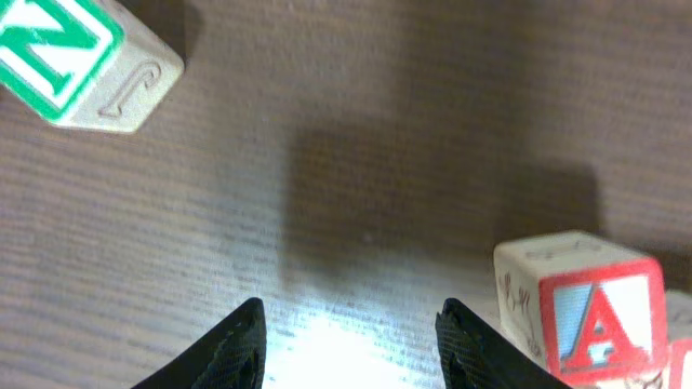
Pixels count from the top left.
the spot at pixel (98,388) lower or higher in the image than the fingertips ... lower
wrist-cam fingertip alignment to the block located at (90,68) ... 6.0 cm left; 6.3 cm up
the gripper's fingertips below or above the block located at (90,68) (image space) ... below
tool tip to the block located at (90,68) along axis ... 1.6 cm
